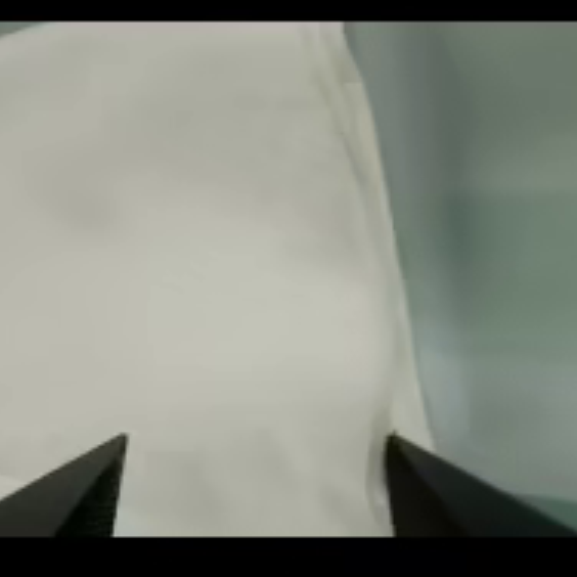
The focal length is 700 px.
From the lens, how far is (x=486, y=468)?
8.21 inches

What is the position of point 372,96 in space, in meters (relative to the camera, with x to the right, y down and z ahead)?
(0.020, -0.046, 0.172)

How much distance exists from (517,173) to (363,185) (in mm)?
37

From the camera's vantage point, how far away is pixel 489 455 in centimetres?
20.6

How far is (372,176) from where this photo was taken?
7.15 inches

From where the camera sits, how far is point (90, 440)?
280 millimetres

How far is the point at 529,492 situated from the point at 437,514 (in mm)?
62

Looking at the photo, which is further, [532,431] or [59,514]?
[532,431]

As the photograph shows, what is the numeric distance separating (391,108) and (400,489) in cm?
9.5

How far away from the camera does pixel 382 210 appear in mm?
185

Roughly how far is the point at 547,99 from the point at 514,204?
25mm

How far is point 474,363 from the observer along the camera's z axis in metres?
0.19

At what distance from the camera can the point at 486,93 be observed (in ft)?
0.53

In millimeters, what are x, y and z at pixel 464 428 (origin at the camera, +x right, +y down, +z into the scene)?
(51, 40, 205)

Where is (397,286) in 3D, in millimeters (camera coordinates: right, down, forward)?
(29, 0, 193)

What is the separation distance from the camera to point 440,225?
0.18 meters

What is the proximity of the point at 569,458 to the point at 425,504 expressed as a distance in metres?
0.05

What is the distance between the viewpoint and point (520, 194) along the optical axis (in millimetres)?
169

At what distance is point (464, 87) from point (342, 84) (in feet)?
0.10

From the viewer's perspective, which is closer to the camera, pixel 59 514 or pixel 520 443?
pixel 59 514
